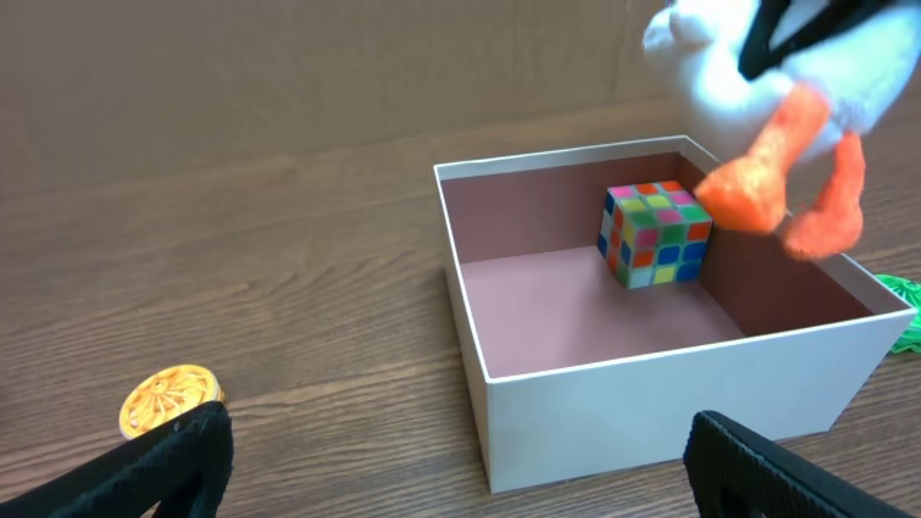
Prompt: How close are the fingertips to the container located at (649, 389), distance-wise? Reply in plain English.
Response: I'd put it at 5.0 in.

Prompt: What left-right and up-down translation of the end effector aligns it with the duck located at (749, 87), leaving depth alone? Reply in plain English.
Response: 4.7 in to the right and 2.1 in up should do it.

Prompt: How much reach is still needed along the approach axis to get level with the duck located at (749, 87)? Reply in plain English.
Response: Around 5.3 in forward.

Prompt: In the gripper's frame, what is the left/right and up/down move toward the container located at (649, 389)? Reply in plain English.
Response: To line the gripper up with the container located at (649, 389) in its own frame, it should move 3.1 in to the right and 2.4 in down.

